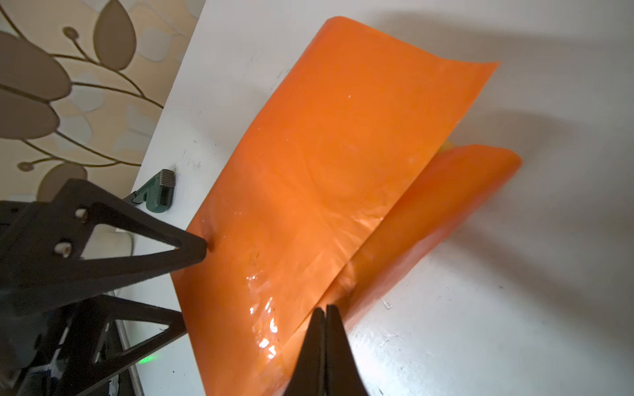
Distance of point x=328, y=284 from the lens? -> About 9.8 centimeters.
How big is the depth gap between point x=468, y=40 and point x=348, y=192? -> About 5.9 centimeters.
Report the depth value at point x=528, y=43. -> About 14.3 centimeters.
depth of point x=339, y=62 -> About 12.2 centimeters.
Find the depth of point x=208, y=234. -> About 15.9 centimeters.
distance from camera to point x=230, y=165? -> About 15.8 centimeters.
How much is the distance from point x=468, y=40 to point x=230, y=165? -> About 19.3 centimeters.
